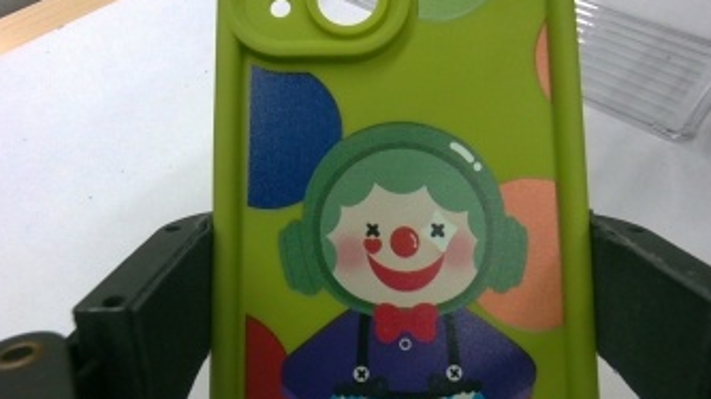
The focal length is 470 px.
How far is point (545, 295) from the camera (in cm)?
8.6
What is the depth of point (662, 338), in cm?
6.8
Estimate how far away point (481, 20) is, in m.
0.09
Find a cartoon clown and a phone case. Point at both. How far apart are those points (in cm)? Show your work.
Cartoon clown: pixel (406, 376), depth ≈ 8.2 cm
Phone case: pixel (404, 331), depth ≈ 8.3 cm
Offset across the image ≈ 0.8 cm
Depth offset = 8.3 − 8.2 = 0.1 cm
Distance = √(offset across the image² + depth offset²) = √(0.8² + 0.1²) = 0.8 cm
